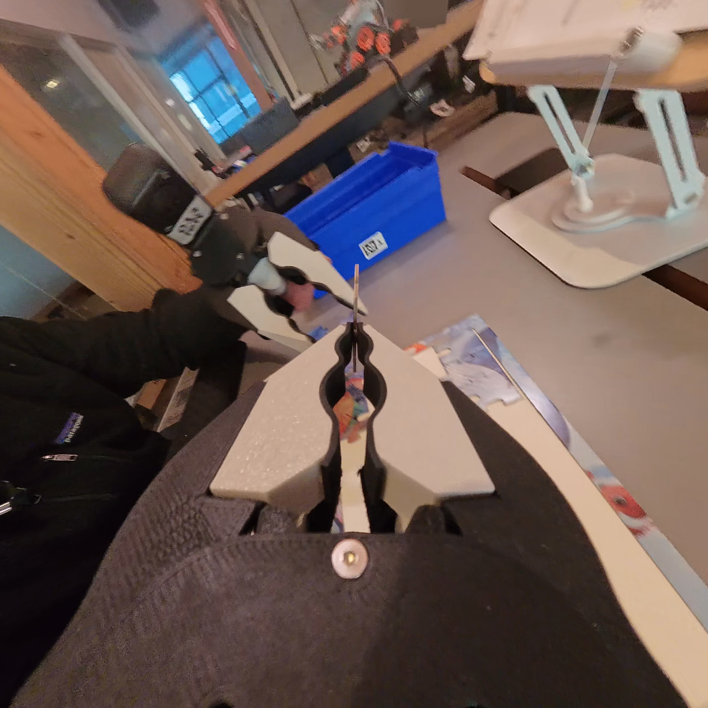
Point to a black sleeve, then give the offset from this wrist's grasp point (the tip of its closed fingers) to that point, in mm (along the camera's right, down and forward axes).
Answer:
(115, 352), offset (-357, 13, 291)

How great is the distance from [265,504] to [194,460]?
0.85 inches

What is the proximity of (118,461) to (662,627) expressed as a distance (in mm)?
519

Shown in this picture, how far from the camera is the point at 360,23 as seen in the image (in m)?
0.700

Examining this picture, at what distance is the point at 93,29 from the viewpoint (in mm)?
3316

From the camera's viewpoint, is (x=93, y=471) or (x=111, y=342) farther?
(x=111, y=342)

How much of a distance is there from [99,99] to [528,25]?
4.775 m

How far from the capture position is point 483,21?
1.211ft

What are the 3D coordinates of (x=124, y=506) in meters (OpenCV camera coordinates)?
(-0.281, 0.186, 0.363)

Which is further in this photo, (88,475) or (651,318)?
(88,475)

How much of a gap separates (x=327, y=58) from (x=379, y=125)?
17.771ft

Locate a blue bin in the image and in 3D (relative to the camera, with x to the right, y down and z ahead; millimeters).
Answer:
(375, 214), at (34, -218, 465)

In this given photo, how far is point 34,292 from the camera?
6.058 ft

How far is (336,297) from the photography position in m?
0.231

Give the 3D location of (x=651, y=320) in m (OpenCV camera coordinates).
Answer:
(0.246, -0.028, 0.246)

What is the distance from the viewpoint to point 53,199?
1.967ft

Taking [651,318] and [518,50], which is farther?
[518,50]

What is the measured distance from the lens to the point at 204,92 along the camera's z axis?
4.754 m

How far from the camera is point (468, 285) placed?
37.6cm
